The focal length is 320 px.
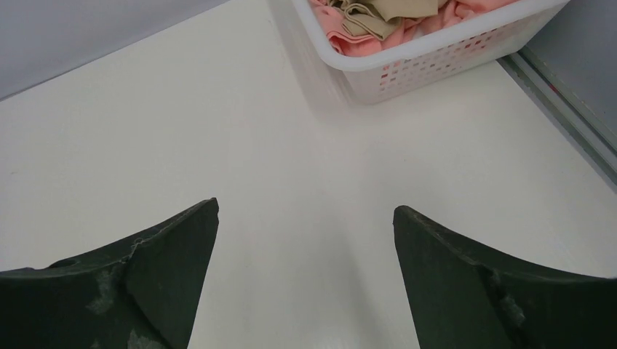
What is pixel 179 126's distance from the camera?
424 millimetres

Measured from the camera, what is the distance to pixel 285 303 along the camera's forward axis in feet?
0.96

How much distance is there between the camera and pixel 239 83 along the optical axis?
1.424ft

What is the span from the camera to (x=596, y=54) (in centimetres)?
30.3

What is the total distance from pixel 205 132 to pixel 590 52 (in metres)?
0.43

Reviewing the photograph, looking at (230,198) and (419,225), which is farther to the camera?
(230,198)

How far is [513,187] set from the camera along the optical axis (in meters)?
0.29

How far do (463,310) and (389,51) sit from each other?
23.4 centimetres

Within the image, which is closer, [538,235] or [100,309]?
[100,309]

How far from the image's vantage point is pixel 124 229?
37.0cm

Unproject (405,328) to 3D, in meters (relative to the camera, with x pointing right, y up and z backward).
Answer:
(0.079, -0.127, -0.261)

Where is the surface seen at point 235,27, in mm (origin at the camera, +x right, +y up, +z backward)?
(-118, 233, -492)

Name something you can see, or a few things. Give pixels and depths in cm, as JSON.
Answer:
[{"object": "basket", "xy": [436, 65], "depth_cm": 32.0}, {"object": "table", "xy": [218, 131], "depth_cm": 40.4}]

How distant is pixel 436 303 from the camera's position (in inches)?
3.91

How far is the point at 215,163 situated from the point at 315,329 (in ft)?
0.72

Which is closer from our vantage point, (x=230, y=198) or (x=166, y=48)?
(x=230, y=198)

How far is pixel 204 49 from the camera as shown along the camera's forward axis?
487 mm
